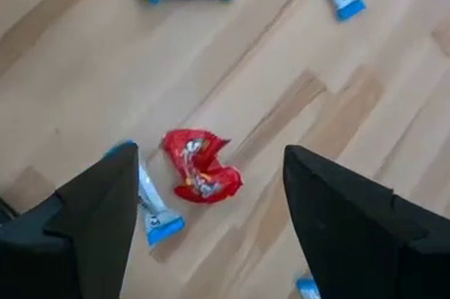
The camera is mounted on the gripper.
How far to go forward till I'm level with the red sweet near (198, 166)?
0.199 meters along the approach axis.
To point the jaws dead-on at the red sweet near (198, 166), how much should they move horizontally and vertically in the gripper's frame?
It's 0.007 meters right and 0.119 meters down.
